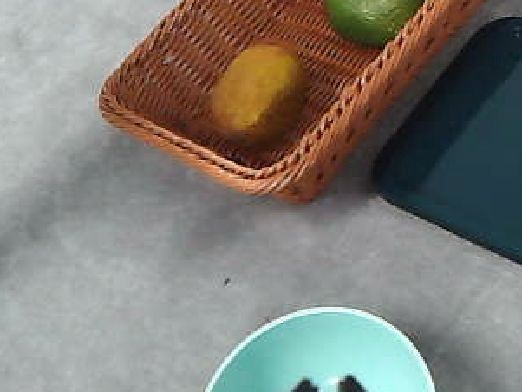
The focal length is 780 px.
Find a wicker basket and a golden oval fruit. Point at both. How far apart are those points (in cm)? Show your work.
Wicker basket: pixel (191, 30), depth ≈ 56.8 cm
Golden oval fruit: pixel (261, 91), depth ≈ 50.3 cm
Difference across the image ≈ 7.8 cm
Depth difference = 56.8 - 50.3 = 6.5 cm
Total distance = √(difference across the image² + depth difference²) = √(7.8² + 6.5²) = 10.2 cm
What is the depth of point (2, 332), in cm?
53.1
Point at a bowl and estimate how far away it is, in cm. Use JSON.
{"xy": [311, 346], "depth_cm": 40.4}
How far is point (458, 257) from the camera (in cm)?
45.0
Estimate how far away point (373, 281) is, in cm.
45.9
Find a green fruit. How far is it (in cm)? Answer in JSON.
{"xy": [375, 0], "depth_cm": 50.9}
